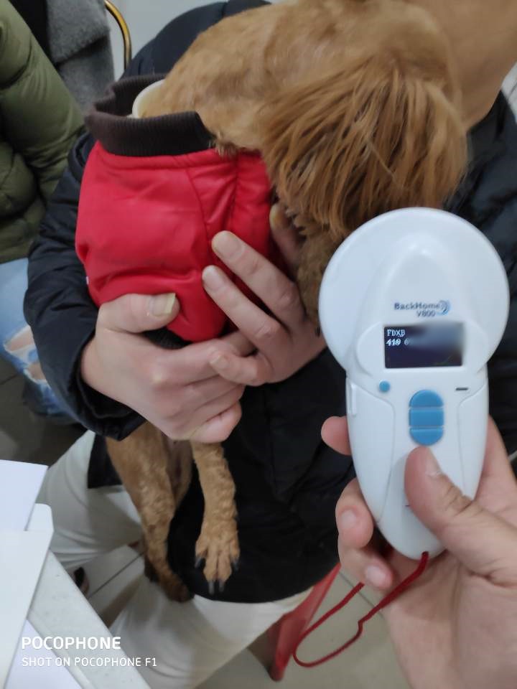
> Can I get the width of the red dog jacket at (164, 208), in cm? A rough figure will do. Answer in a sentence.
That'd be about 20 cm.
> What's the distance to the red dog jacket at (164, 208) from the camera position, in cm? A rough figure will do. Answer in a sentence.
It's about 51 cm away.
